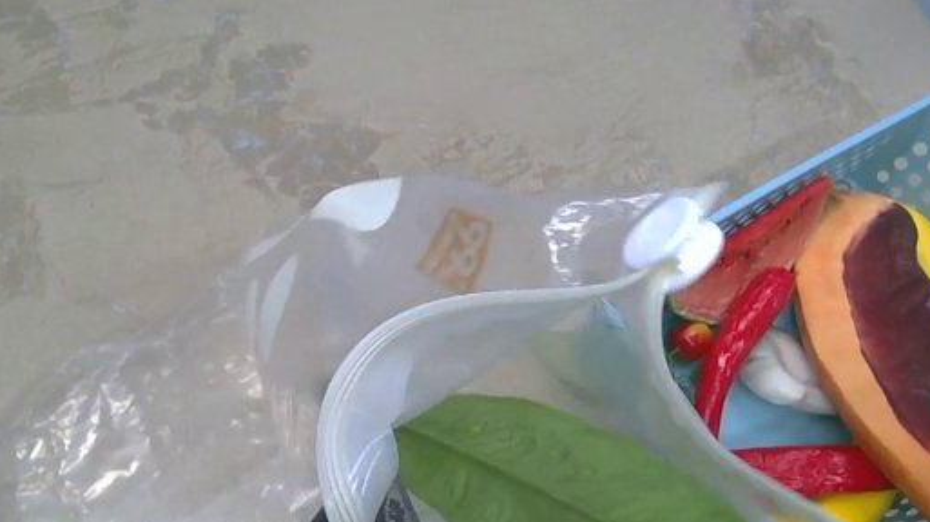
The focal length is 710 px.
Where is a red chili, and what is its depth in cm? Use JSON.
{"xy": [818, 470], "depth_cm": 39.9}
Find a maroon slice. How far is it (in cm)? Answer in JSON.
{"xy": [918, 350], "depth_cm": 39.8}
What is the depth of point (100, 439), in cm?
39.3
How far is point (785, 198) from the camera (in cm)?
43.3
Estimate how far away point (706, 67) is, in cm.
53.7
